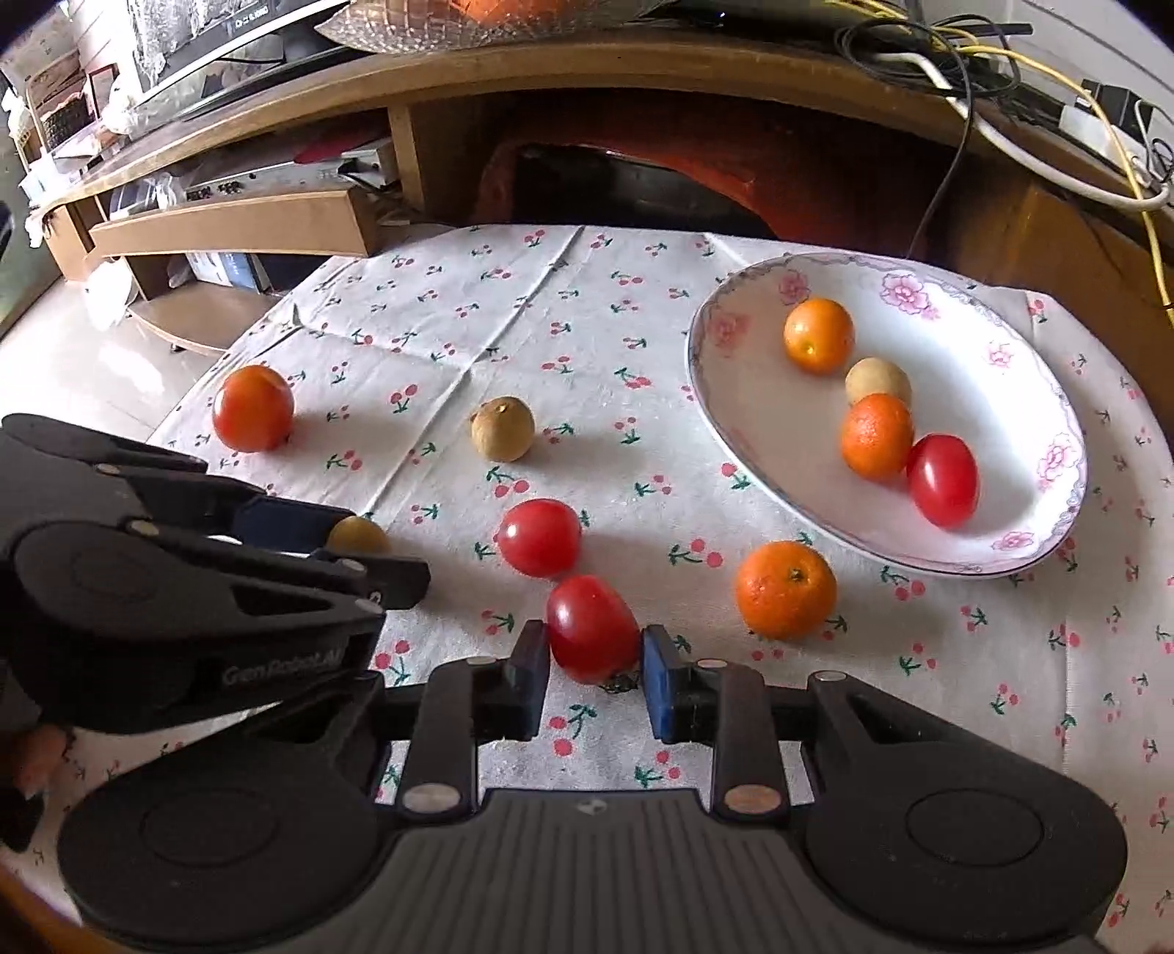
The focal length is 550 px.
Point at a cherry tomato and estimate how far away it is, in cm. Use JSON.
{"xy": [591, 628], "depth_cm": 13.5}
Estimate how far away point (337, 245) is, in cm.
33.9
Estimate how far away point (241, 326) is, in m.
0.558
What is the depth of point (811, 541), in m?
0.192
